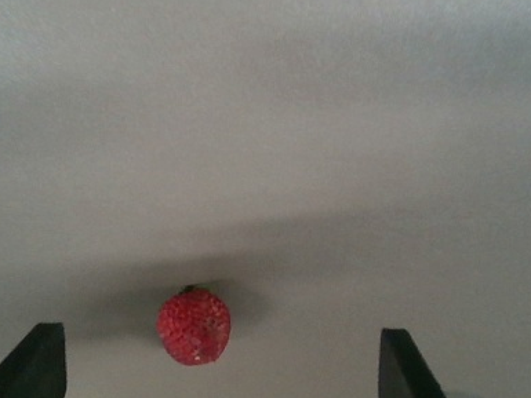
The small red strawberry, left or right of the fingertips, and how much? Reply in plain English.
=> About 1.5 cm left, I think.
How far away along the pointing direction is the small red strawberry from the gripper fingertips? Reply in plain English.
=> That'd be 4.6 cm.
